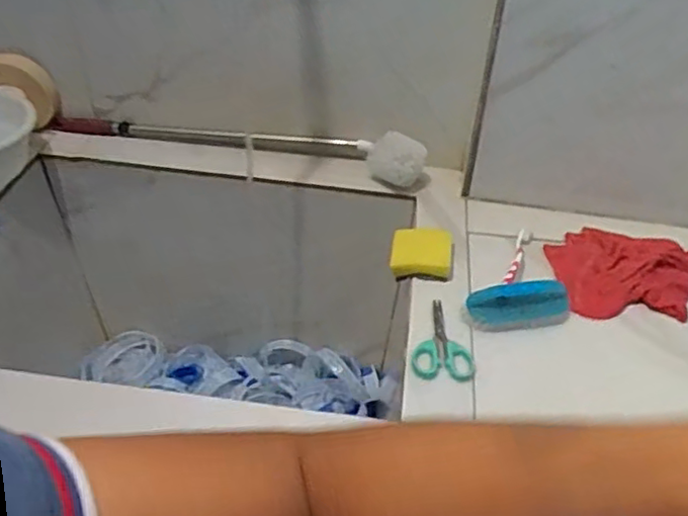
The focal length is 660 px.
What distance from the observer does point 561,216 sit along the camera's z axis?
36.25 inches

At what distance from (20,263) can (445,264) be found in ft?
2.446

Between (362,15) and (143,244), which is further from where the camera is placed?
(143,244)

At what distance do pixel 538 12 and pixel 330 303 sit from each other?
0.573 m

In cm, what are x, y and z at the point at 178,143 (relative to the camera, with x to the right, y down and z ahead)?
(-25.5, -17.7, 101.9)

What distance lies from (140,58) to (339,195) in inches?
14.92

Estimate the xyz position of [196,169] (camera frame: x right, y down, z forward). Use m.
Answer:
(-0.217, -0.130, 0.972)

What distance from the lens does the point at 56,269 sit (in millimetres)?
1129

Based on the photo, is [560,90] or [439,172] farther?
[439,172]

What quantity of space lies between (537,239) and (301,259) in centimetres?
38.5

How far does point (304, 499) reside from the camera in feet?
0.909

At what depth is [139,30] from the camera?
0.984 metres

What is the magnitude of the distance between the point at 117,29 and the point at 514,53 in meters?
0.585

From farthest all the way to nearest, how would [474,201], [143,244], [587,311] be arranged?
1. [143,244]
2. [474,201]
3. [587,311]

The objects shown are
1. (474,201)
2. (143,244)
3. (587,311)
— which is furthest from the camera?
(143,244)

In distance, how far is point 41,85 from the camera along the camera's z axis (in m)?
1.002

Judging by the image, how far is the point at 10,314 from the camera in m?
1.187

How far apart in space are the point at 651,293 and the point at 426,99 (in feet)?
1.413

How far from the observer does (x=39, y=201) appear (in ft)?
3.495

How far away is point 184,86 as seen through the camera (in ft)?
3.332

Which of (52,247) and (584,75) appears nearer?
(584,75)

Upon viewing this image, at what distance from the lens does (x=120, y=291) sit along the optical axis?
114.7 cm

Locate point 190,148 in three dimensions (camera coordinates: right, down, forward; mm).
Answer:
(-235, -169, 1013)
